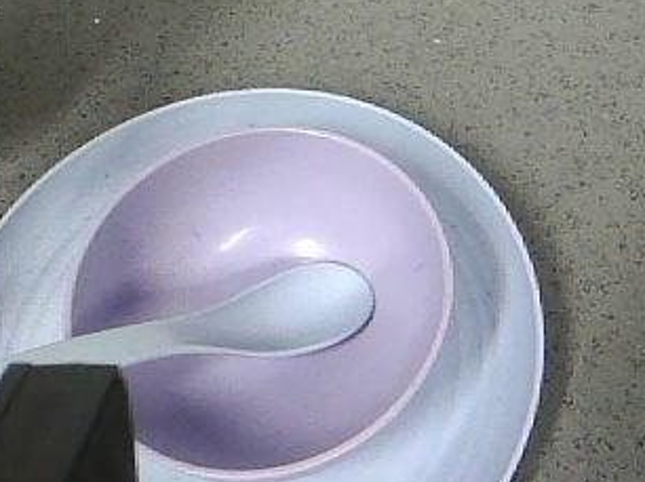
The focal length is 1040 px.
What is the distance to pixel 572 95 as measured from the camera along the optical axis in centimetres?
46.7

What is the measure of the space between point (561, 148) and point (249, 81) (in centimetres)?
14.8

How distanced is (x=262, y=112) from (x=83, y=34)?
12.1 centimetres

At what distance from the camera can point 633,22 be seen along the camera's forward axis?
0.48 m

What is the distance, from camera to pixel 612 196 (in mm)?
438

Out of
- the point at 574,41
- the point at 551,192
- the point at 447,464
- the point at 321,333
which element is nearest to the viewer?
the point at 447,464

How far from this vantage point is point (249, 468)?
35.9 cm

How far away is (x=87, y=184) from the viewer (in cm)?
44.7

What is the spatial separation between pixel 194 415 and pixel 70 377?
0.29 meters

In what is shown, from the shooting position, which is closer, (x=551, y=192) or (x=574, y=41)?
(x=551, y=192)

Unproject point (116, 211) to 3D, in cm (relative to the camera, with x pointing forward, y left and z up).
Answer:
(39.3, 7.4, 1.1)

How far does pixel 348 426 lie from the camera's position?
1.235 ft

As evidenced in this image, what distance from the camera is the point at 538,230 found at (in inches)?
17.07

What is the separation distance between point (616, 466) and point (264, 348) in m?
0.14

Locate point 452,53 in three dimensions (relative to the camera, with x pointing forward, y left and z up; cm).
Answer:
(48.7, -6.1, 8.8)

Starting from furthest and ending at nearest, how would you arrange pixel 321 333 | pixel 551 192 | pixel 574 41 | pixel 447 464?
pixel 574 41, pixel 551 192, pixel 321 333, pixel 447 464

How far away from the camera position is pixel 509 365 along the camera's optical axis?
0.39m

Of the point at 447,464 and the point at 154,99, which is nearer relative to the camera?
the point at 447,464

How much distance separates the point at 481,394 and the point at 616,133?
0.466ft

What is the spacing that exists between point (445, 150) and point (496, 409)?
0.11 metres

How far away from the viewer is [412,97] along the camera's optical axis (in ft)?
1.56

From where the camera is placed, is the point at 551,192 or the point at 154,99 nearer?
the point at 551,192

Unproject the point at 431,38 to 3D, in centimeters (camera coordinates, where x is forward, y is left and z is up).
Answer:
(49.2, -5.2, 9.6)
